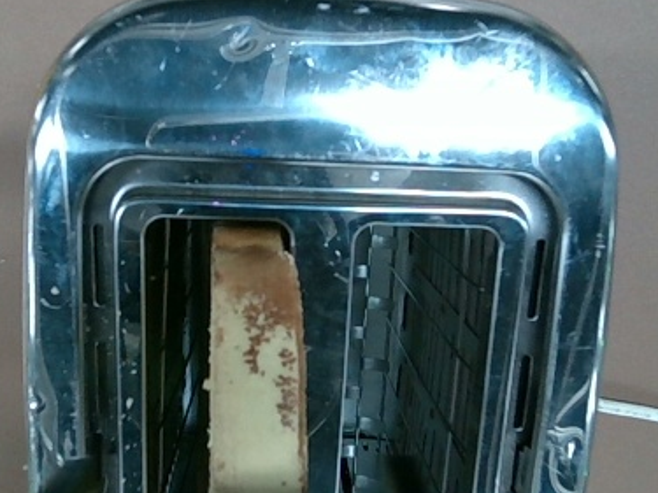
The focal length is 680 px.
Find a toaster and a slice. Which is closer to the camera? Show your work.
Toaster: pixel (423, 141), depth ≈ 16.0 cm
Slice: pixel (258, 448), depth ≈ 12.9 cm
Comparison: 12.9 < 16.0
Answer: slice
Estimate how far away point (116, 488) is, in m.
0.181
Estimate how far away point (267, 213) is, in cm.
16.5
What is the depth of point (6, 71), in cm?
33.1
